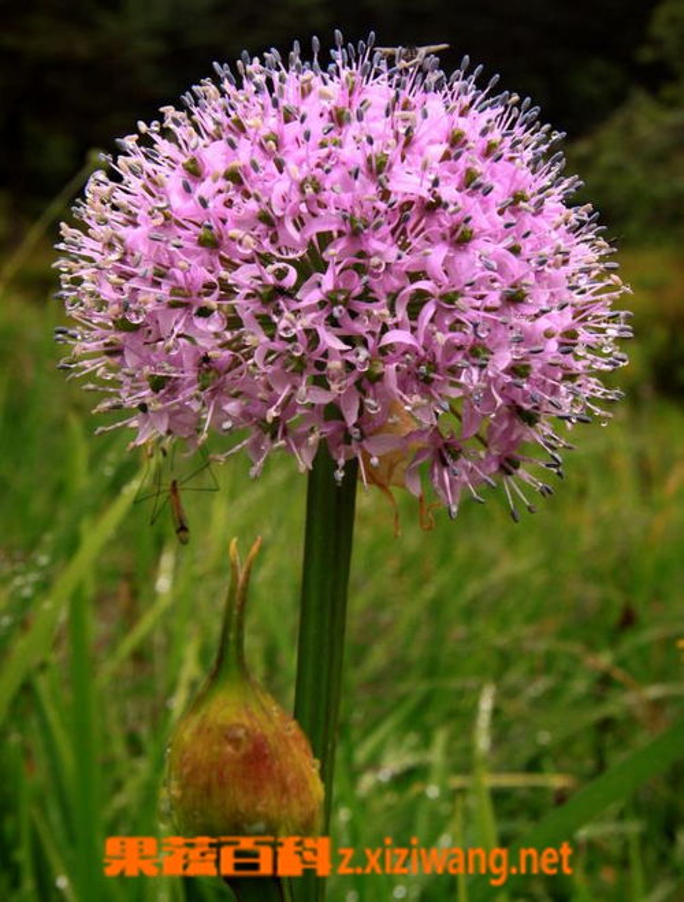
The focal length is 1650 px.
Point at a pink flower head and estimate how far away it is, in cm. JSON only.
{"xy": [346, 274], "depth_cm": 18.4}
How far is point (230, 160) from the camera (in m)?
0.192
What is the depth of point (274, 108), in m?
0.201
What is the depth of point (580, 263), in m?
0.203
